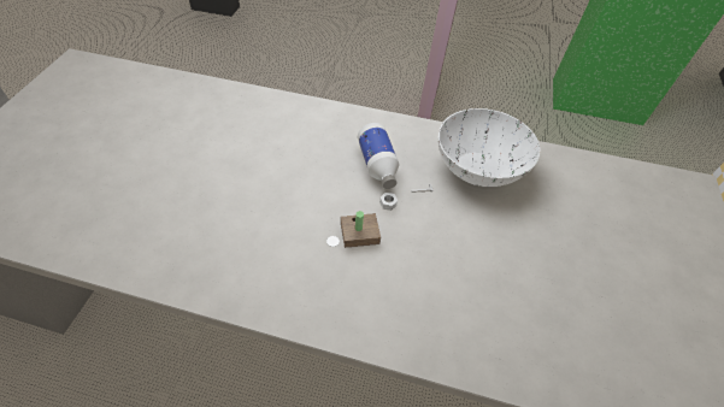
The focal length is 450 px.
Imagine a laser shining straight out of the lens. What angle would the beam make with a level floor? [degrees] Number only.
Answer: 51
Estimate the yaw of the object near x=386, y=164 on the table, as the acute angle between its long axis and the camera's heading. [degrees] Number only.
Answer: 17
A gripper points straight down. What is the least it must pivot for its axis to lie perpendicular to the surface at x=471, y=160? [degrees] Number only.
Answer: 0
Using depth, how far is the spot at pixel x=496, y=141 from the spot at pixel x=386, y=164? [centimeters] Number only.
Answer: 28
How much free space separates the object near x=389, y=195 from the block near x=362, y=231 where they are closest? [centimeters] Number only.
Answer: 3
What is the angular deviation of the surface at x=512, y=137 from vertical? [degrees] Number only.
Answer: 31
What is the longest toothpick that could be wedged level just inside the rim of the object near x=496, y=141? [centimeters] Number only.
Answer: 21
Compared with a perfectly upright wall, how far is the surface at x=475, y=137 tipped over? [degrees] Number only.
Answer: 44
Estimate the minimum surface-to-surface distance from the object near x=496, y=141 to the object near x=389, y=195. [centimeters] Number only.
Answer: 12
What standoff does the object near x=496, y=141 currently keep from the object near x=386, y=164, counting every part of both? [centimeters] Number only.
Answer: 9
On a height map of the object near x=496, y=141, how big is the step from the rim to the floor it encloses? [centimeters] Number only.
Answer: 8
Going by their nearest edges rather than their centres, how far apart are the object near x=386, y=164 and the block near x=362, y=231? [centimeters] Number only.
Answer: 7
